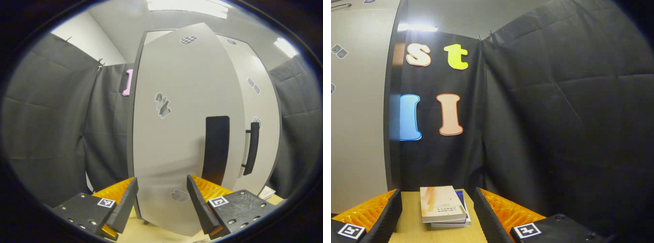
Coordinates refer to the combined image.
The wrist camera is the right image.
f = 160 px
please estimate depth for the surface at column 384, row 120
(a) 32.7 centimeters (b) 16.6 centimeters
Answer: a
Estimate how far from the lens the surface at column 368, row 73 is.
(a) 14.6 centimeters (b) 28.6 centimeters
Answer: b
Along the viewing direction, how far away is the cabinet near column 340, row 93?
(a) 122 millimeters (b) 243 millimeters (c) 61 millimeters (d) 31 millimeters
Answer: b
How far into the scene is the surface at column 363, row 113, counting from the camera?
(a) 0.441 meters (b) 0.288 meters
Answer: b
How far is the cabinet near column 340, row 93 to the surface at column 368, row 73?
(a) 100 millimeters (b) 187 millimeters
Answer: a
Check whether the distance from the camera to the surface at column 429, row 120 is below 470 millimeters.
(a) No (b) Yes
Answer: a
